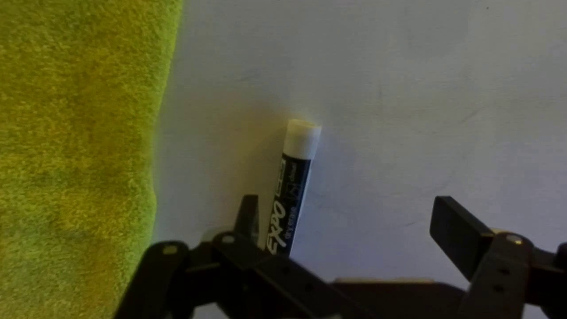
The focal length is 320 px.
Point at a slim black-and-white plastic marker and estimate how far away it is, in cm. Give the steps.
Pixel: (292, 191)
Edge pixels: (277, 185), (305, 191)
Span in pixels = sqrt((305 - 277)**2 + (191 - 185)**2) = 29 px
Actual span ~ 1.6 cm
Depth = focal length * actual span / span in pixels = 320 * 1.6 / 29 = 17.7 cm
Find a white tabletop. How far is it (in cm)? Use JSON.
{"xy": [376, 155], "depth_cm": 19.1}
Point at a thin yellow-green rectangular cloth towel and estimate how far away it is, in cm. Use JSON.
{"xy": [79, 155], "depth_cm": 16.7}
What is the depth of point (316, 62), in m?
0.171
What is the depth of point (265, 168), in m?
0.187
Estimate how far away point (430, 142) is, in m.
0.191
